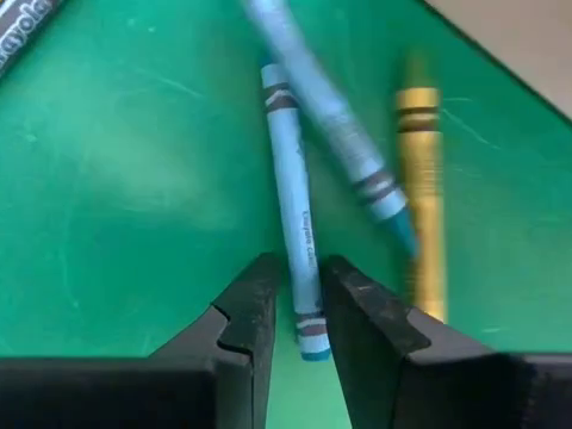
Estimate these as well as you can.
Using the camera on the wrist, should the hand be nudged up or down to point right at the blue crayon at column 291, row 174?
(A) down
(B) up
B
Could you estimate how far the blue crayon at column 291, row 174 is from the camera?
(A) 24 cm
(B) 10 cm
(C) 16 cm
B
